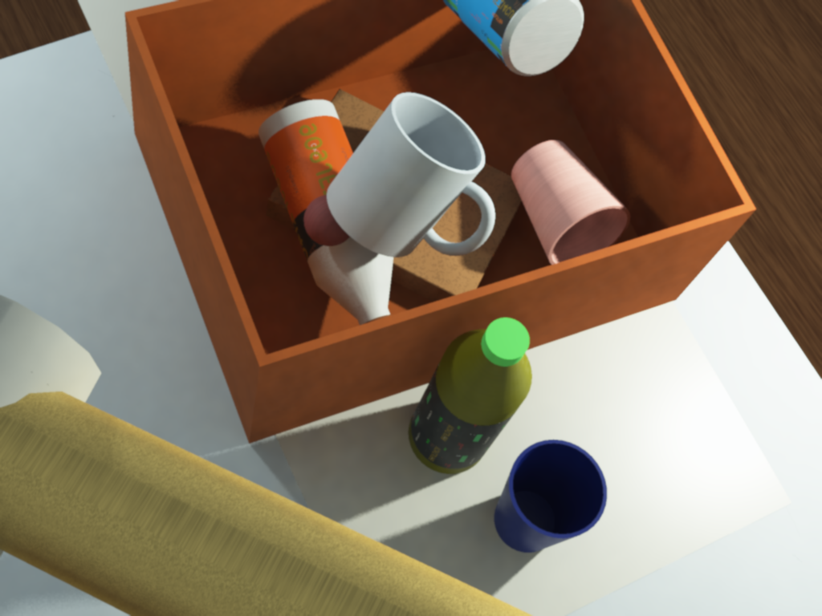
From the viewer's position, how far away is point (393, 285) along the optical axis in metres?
1.036

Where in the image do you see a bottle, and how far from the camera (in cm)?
(307, 176), 96.4 cm

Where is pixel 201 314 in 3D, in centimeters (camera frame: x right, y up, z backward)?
(-17.2, -0.6, -99.7)

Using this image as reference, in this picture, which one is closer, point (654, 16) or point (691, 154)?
point (691, 154)

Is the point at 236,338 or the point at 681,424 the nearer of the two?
the point at 236,338

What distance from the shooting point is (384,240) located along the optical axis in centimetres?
89.7

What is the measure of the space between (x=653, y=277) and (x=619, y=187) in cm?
14.5

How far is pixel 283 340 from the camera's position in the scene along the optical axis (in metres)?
0.999

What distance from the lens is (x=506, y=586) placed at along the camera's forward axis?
948 mm

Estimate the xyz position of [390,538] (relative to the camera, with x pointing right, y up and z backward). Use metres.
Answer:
(-0.016, -0.181, -0.949)

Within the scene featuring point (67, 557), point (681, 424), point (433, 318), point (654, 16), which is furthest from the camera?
point (654, 16)

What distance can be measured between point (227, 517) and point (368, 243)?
450 millimetres

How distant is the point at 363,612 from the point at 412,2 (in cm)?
68.8

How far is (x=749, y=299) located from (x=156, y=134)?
0.540 m

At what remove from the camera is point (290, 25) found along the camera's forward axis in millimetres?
991

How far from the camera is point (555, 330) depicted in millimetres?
1013

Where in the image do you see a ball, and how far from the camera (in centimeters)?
[323, 224], 91.5 centimeters

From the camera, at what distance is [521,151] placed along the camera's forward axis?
1.113 metres

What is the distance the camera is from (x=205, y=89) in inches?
40.45
